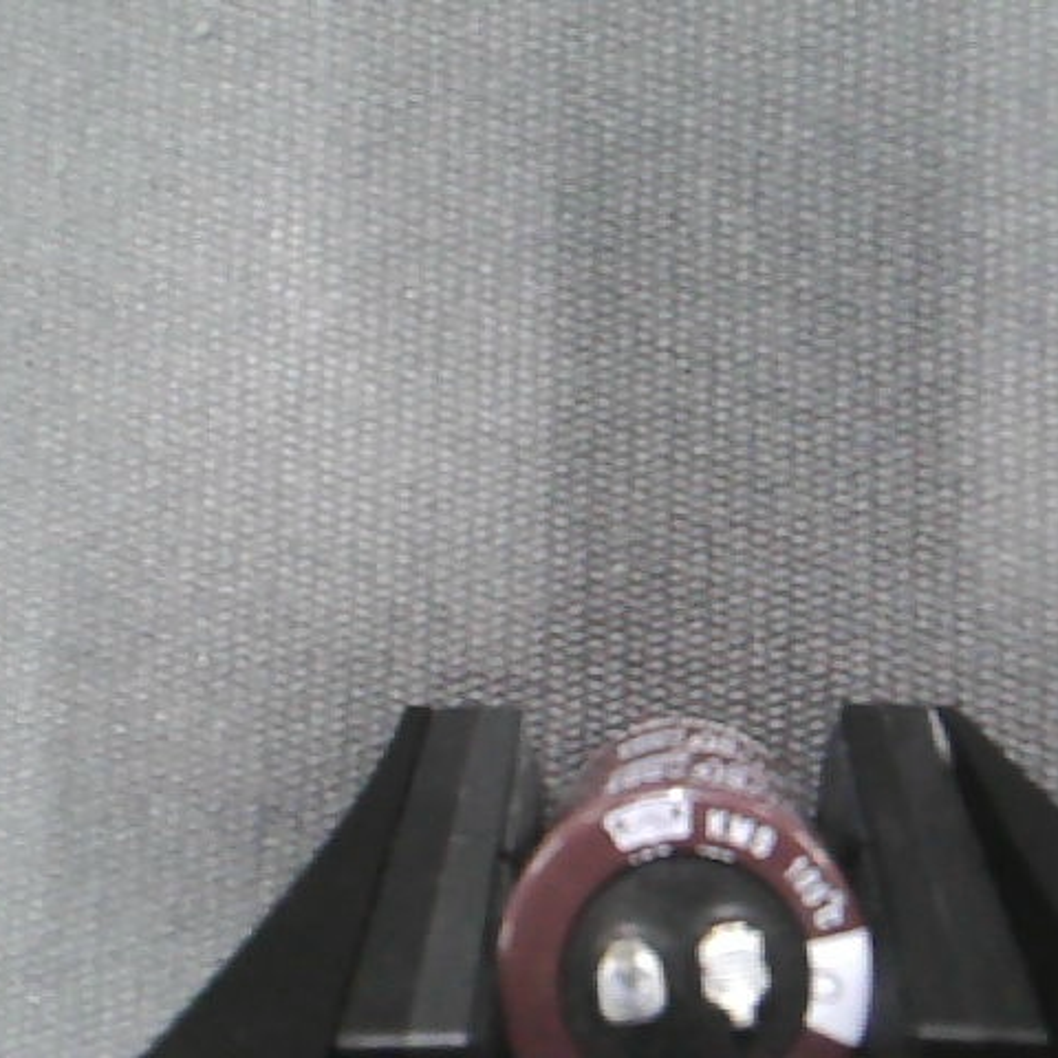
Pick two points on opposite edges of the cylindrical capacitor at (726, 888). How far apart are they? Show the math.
True span ≈ 2.5 cm
Edges: (516, 888), (847, 888)
Apparent span = 847 - 516 = 331 px
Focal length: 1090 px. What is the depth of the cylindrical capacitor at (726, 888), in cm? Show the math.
Depth = focal length × true span / apparent span = 1090 × 2.5 / 331 = 8.2 cm
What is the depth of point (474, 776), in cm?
9.6
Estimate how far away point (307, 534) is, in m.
0.128
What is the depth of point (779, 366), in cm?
12.6
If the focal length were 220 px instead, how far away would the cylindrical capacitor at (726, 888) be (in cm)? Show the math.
Depth = focal length × true span / apparent span = 220 × 2.5 / 331 = 1.7 cm
